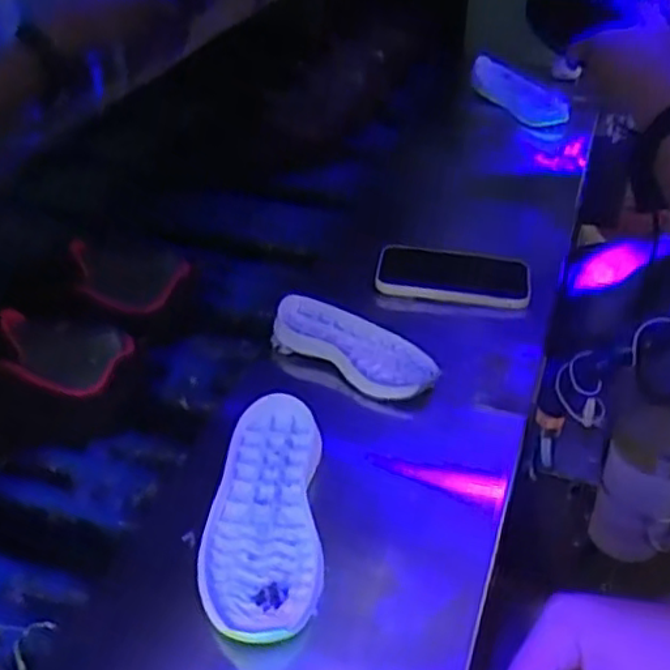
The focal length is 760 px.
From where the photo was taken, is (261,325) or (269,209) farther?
(269,209)

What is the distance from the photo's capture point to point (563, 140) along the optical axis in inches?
40.24

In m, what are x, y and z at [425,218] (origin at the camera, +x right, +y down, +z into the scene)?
(0.118, -0.152, 0.993)

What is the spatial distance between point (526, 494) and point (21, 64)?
75.6 cm

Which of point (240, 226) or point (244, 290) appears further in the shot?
point (240, 226)

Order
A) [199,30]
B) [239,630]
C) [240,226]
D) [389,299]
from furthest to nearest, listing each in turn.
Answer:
[199,30] > [240,226] > [389,299] > [239,630]

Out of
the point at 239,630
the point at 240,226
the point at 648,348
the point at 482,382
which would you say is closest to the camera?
the point at 239,630

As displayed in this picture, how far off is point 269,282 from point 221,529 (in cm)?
35.7

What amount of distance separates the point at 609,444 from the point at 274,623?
0.335 m

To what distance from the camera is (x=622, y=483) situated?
63.9cm

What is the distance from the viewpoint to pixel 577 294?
1.079 m

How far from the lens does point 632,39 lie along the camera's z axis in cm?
77.2

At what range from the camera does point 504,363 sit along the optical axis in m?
0.667

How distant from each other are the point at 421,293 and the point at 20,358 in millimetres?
369

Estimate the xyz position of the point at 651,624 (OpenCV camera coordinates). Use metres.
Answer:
(0.150, 0.138, 0.354)

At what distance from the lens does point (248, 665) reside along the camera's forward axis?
0.466m

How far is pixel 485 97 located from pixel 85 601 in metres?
0.934

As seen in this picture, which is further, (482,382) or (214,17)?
(214,17)

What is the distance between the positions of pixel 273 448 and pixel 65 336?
205 mm

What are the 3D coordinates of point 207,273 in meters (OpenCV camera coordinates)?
(-0.135, -0.065, 0.807)

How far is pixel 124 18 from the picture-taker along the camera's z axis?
1070 mm

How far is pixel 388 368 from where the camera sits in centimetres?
66.3

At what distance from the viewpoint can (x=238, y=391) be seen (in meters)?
0.710
